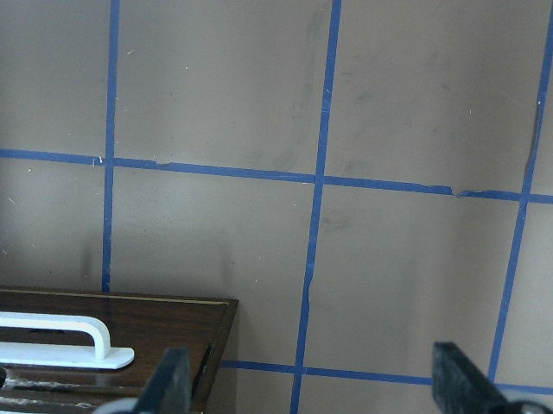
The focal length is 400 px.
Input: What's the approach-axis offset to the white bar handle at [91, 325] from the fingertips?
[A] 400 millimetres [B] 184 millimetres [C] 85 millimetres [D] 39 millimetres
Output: [B] 184 millimetres
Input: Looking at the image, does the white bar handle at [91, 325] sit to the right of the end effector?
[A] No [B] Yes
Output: [A] No
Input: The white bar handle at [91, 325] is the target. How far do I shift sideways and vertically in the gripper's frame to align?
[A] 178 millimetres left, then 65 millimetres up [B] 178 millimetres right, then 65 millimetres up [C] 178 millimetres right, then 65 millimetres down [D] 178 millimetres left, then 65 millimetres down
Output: [D] 178 millimetres left, then 65 millimetres down
